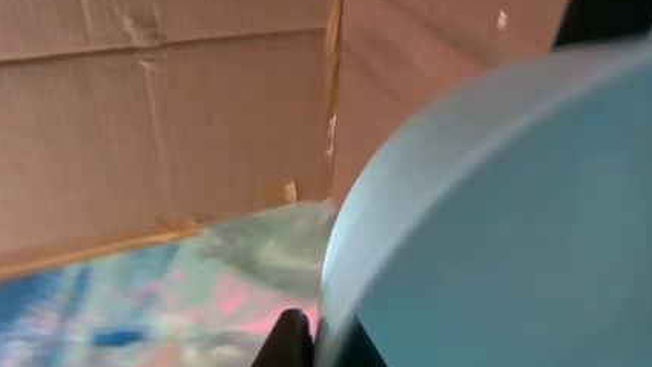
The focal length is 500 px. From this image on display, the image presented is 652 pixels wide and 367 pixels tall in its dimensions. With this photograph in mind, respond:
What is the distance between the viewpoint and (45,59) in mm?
388

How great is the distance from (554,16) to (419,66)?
12.7 cm

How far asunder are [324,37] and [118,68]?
0.190m

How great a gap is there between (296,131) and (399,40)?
0.608ft

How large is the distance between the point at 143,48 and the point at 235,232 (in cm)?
25.0

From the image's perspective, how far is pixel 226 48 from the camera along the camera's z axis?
1.454ft

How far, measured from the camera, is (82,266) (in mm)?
533

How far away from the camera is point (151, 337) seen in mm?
641

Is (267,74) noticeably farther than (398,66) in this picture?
Yes

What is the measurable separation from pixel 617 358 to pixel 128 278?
1.715ft

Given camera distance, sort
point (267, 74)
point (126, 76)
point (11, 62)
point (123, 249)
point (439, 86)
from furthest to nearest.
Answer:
point (123, 249) → point (267, 74) → point (126, 76) → point (11, 62) → point (439, 86)

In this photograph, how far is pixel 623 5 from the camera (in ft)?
0.608

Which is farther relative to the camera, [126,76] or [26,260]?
[26,260]

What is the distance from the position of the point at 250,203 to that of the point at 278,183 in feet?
0.127

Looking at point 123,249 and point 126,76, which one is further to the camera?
point 123,249

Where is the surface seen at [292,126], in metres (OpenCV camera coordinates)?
(-0.036, -0.060, 0.524)

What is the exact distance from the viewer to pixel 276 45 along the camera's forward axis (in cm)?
46.1

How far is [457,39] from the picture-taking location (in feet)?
1.020

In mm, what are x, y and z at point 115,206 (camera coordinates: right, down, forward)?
(-210, 23, 496)

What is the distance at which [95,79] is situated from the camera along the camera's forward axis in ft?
1.354

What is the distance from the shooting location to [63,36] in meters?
0.383

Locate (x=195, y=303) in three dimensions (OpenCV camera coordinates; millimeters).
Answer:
(-165, 150, 635)

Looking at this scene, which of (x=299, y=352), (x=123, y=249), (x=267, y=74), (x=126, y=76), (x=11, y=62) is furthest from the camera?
(x=123, y=249)
